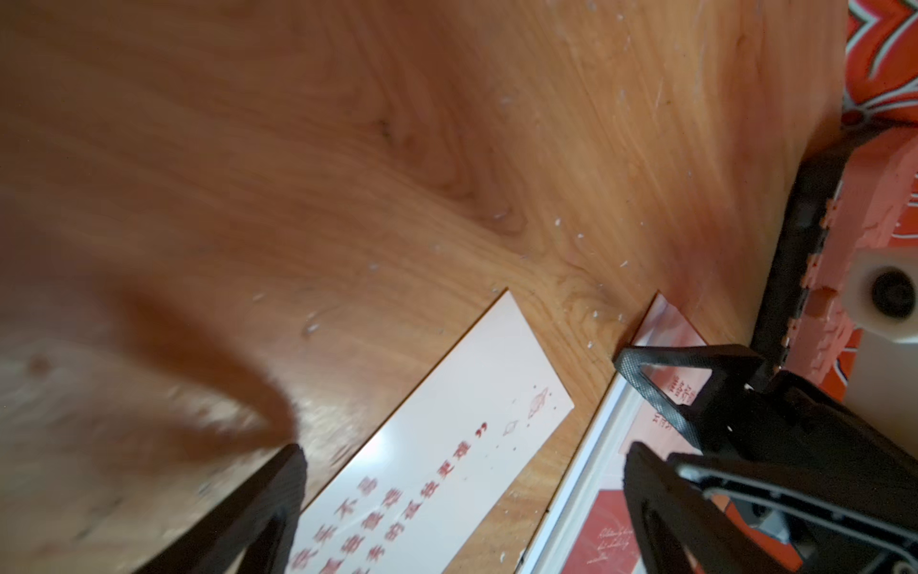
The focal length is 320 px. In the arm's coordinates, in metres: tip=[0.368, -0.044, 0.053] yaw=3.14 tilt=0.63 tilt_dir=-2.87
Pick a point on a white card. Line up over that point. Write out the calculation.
White card: pixel (406, 503)
Where the gripper would land: (413, 398)
Offset right in the image ≈ -0.006 m
Offset up in the image ≈ -0.047 m
Image right, in the arm's axes = (cos(yaw), sin(yaw)) = (cos(3.14), sin(3.14)) = (-1.000, 0.002)
Image up, in the arm's axes = (-sin(yaw), cos(yaw)) = (-0.002, -1.000)
Move = offset right · image right + offset up · image up = -0.006 · (-1.000, 0.002) + (-0.047) · (-0.002, -1.000) = (0.006, 0.047) m
Target = tip + move = (0.368, -0.044) + (0.006, 0.047) = (0.374, 0.003) m
Distance to move = √(0.006² + 0.047²) = 0.047 m
Lined up before moving (within 0.02 m)? 0.047 ≥ 0.02, so no
